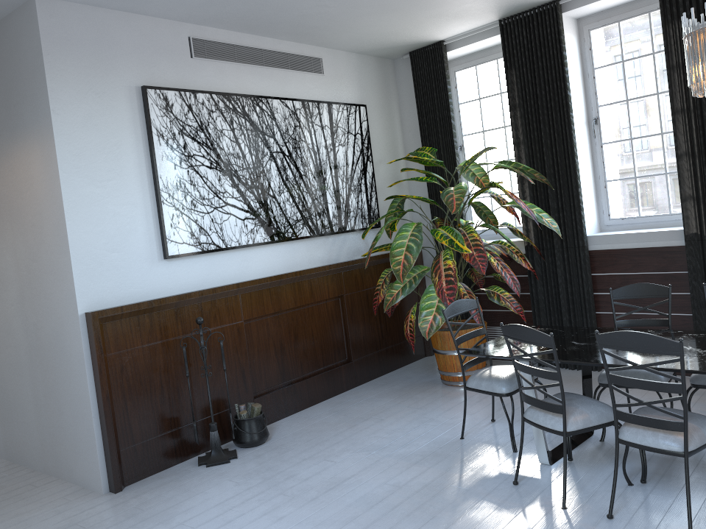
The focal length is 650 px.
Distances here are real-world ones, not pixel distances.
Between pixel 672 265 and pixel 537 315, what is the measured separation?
1.31m

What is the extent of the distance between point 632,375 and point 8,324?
14.8 feet

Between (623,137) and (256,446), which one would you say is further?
(623,137)

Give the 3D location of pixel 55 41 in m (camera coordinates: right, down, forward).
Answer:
(-1.97, -1.47, 4.27)

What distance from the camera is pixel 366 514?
3.64m

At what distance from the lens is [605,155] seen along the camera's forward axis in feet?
19.5

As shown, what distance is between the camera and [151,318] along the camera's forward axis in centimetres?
470

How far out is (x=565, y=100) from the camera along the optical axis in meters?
5.70

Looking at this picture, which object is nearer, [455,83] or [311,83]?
[311,83]

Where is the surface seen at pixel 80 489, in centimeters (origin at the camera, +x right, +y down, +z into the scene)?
(-187, 155, 456)

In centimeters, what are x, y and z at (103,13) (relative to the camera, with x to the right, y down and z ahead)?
(-176, -177, 454)

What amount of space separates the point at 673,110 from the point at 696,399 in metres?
2.21

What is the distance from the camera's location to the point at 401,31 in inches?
237

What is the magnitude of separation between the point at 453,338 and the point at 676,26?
2.99 m

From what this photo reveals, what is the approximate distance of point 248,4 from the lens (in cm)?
481

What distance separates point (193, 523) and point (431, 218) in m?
4.22

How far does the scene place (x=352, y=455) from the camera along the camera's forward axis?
456cm

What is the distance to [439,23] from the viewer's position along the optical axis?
19.5 feet

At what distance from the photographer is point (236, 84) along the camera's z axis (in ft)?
17.8

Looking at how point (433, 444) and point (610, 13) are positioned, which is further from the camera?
point (610, 13)

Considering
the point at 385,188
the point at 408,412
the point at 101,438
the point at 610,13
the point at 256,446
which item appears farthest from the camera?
the point at 385,188

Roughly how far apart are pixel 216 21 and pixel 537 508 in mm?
4157

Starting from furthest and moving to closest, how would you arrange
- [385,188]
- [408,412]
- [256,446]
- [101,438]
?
1. [385,188]
2. [408,412]
3. [256,446]
4. [101,438]
